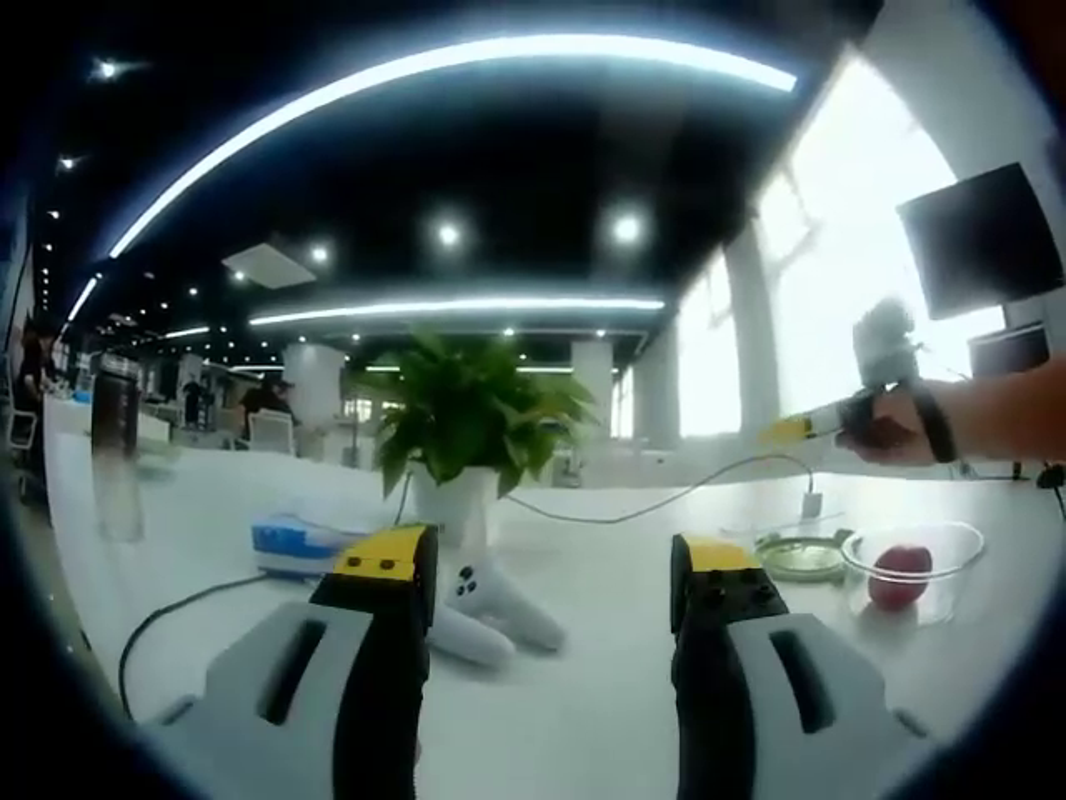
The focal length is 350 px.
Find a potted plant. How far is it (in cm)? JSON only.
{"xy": [472, 424], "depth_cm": 41.3}
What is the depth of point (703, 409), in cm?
338.9
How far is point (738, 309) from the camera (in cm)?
270.3
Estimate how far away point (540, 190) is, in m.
2.728
